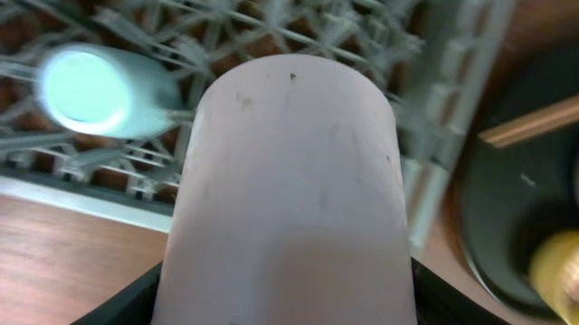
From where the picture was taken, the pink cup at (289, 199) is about 2.4 in away.
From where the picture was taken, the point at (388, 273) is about 2.4 in away.
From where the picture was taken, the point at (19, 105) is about 10.4 in away.
